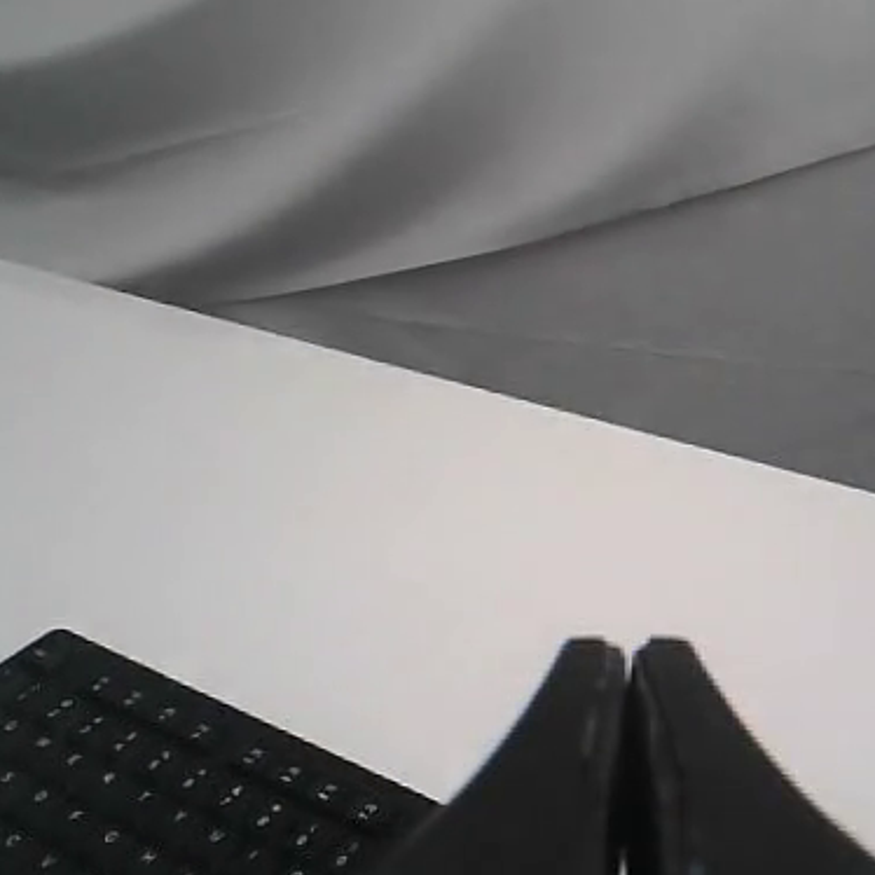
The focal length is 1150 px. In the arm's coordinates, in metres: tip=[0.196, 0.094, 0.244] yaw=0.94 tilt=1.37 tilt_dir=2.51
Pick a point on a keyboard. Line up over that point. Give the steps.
Keyboard: at (85, 827)
Going straight down, the gripper lands: below the image
Error right in the image ≈ -0.184 m
Error up in the image ≈ 0.208 m
Image right, in the arm's axes = (cos(yaw), sin(yaw)) = (cos(0.94), sin(0.94)) = (0.590, 0.808)
Image up, in the arm's axes = (-sin(yaw), cos(yaw)) = (-0.808, 0.590)
Move = error right × image right + error up × image up = -0.184 × (0.590, 0.808) + 0.208 × (-0.808, 0.590) = (-0.277, -0.026) m
Target = tip + move = (0.196, 0.094) + (-0.277, -0.026) = (-0.081, 0.068) m
Length of the move = √((-0.277)² + (-0.026)²) = 0.278 m
Lined up to begin with (within 0.02 m)? 0.278 ≥ 0.02, so no
